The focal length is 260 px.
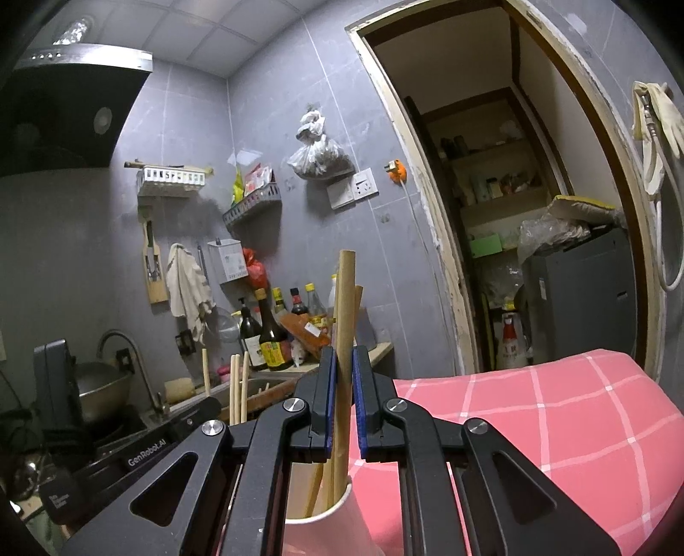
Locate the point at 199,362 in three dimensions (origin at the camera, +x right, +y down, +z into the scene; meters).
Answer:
(-0.491, 0.266, 0.802)

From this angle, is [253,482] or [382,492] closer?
[253,482]

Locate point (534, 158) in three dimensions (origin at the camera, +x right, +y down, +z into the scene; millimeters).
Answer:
(1446, -943, 1381)

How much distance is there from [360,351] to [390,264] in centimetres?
69.9

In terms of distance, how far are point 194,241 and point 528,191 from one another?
2.105 m

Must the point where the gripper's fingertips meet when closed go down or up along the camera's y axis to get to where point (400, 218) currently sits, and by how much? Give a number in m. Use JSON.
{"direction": "up", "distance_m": 0.238}

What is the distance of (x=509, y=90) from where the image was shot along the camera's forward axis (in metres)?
1.273

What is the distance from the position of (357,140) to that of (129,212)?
826 millimetres

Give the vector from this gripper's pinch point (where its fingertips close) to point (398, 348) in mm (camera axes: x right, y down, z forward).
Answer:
(190, 163, 687)

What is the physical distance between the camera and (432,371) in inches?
30.14

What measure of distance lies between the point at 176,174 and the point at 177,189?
0.068 m

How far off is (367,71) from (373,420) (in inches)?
40.88

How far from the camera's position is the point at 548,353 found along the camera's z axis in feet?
3.106

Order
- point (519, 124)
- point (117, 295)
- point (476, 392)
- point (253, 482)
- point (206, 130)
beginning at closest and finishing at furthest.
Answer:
1. point (253, 482)
2. point (476, 392)
3. point (117, 295)
4. point (206, 130)
5. point (519, 124)

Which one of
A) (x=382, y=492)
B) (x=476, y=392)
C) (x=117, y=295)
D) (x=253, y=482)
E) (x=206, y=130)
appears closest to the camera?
(x=253, y=482)

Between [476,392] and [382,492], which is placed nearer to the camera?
[382,492]

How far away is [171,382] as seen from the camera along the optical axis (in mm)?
665

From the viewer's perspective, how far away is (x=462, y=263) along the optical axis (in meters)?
0.774

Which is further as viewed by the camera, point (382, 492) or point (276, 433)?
point (382, 492)

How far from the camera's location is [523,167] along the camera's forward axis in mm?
1468

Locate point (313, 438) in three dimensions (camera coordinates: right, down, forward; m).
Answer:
(-0.008, 0.047, 0.072)

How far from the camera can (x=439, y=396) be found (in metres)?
0.366

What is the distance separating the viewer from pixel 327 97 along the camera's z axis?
2.649ft

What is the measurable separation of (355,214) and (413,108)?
1158 mm

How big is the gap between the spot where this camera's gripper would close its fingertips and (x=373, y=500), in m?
0.199

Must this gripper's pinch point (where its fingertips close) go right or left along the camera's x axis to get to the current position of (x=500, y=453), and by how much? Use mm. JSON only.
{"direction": "right", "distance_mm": 44}

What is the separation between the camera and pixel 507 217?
64.19 inches
